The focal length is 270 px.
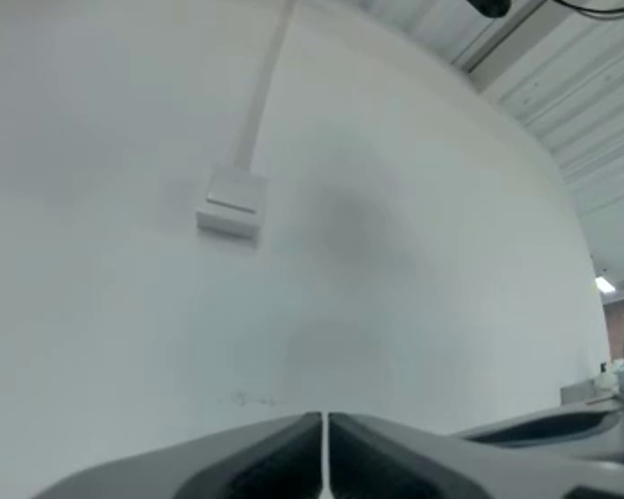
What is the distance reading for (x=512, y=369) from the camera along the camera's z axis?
1.699 feet

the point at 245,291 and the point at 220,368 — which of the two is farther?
the point at 245,291

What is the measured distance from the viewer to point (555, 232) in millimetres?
972

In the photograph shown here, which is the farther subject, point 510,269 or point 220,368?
point 510,269

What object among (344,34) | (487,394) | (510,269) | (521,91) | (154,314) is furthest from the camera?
(521,91)

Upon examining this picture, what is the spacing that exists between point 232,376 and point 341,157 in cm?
44.5

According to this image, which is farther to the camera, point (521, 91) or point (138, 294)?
point (521, 91)

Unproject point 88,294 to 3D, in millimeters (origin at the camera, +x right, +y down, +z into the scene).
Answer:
(-283, 49, 285)

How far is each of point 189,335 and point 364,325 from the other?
0.258 metres

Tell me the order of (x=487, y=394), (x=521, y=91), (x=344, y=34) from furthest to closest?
(x=521, y=91)
(x=344, y=34)
(x=487, y=394)

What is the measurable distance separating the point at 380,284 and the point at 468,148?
0.687 meters

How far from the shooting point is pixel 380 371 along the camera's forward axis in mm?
389

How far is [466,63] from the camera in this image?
118.9cm

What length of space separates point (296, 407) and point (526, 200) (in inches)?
45.63

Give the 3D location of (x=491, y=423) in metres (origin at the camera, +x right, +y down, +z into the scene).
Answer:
(0.384, 0.366, 0.432)

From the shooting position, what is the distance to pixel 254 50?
0.582 m

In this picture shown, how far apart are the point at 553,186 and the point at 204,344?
1.878 metres

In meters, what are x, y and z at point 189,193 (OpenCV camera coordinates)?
(-0.182, -0.086, 0.389)

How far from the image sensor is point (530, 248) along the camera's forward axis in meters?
0.775

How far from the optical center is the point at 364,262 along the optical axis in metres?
0.458

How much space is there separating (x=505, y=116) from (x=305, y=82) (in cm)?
133.8

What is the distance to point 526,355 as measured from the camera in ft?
1.846

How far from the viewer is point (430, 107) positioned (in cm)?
81.7
